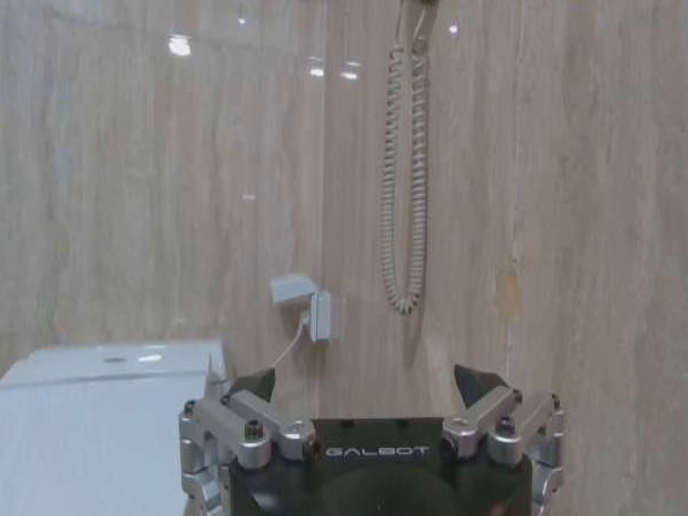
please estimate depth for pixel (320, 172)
roughly 1.023 m
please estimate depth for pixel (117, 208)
roughly 0.922 m
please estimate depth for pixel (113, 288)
roughly 0.911 m
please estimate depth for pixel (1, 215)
roughly 0.867 m
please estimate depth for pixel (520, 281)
roughly 0.312 m
